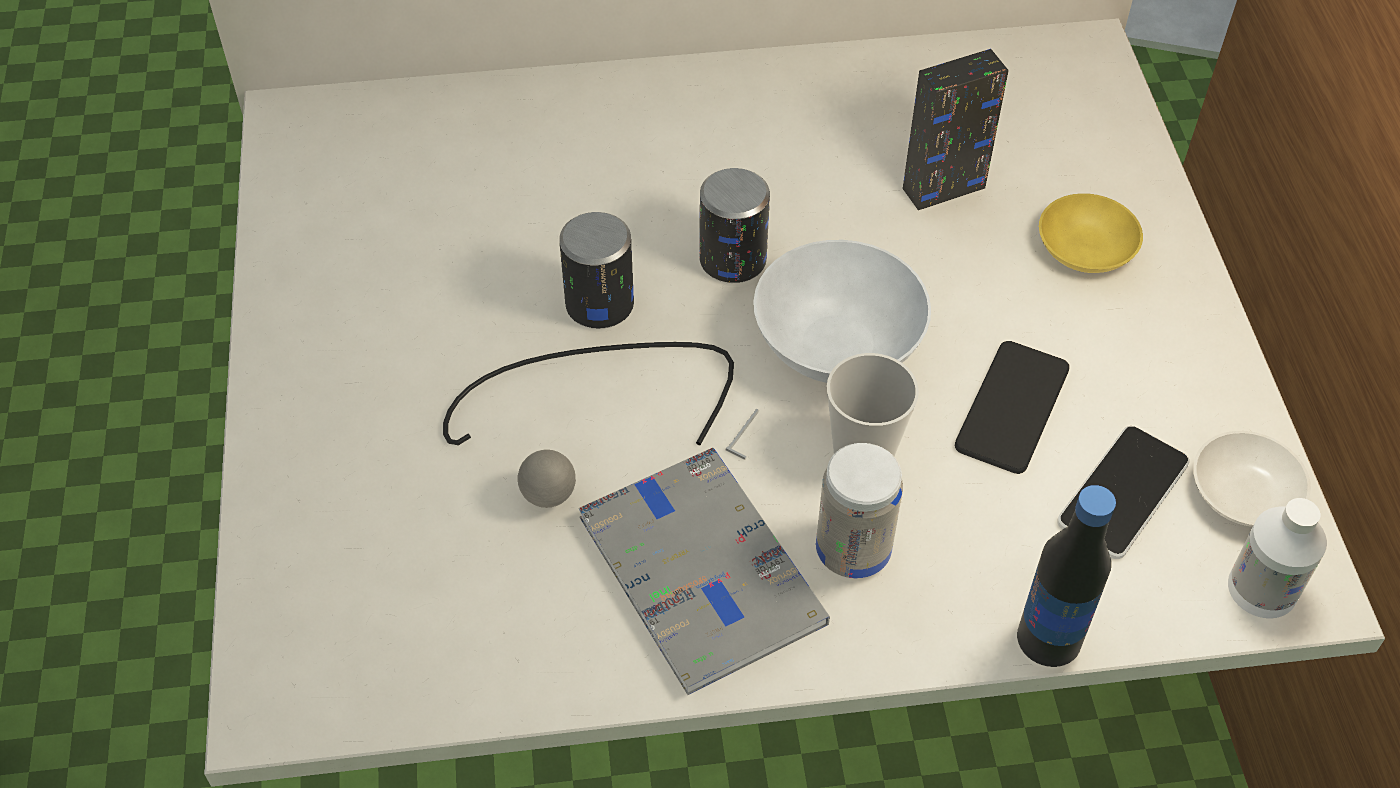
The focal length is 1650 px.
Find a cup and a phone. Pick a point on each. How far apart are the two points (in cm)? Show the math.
Cup: pixel (870, 401), depth: about 165.9 cm
Phone: pixel (1012, 407), depth: about 169.3 cm
Offset in the image plane: about 14.9 cm
Depth offset = 169.3 - 165.9 = 3.4 cm
Total distance = sqrt(offset in the image plane^2 + depth offset^2) = sqrt(14.9^2 + 3.4^2) = 15.3 cm
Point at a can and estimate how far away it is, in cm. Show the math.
Position in the image: (734, 225)
Opposite edges: (735, 168), (735, 282)
Size in the image = 282 - 168 = 114 px
Real size: about 12.4 cm
Depth = focal length * real size / size in the image = 1650 * 12.4 / 114 = 179.5 cm
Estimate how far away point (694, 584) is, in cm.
155.5
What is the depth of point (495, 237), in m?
1.846
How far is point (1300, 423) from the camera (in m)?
2.042
